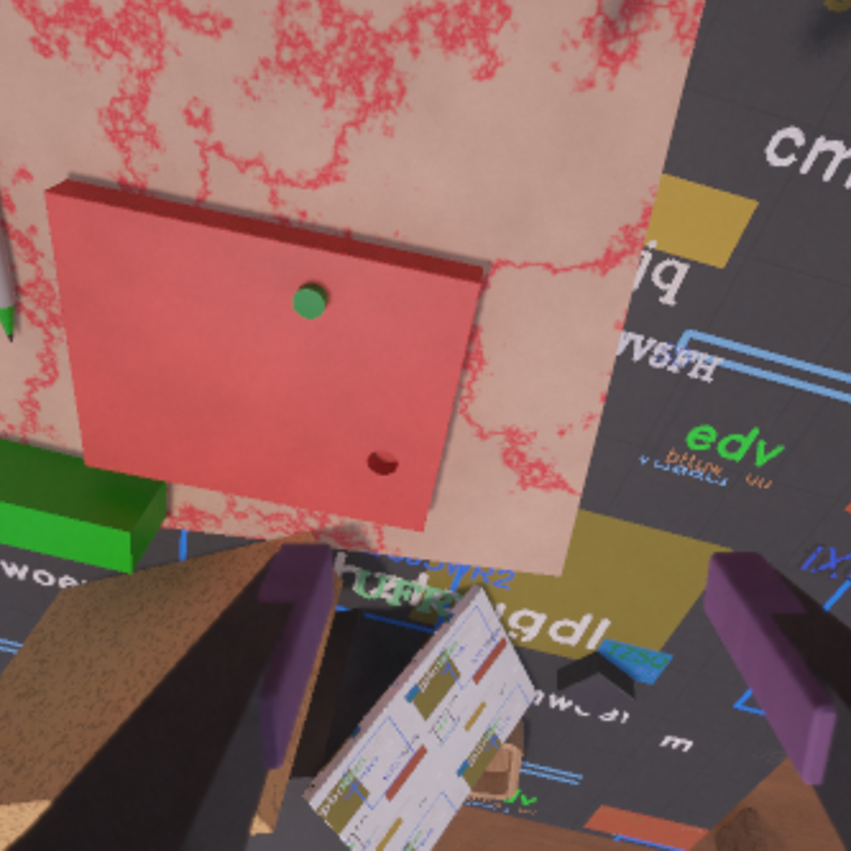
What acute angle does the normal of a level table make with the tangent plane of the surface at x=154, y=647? Approx. 0°
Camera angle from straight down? Approx. 37°
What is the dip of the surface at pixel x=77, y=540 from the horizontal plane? Approx. 0°
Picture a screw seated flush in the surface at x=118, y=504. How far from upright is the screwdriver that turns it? Approx. 90°
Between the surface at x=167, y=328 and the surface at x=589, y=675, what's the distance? Approx. 33 centimetres
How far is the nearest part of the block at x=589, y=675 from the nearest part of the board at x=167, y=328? Approx. 16 centimetres
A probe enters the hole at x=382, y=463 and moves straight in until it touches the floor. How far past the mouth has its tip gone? Approx. 1 centimetre
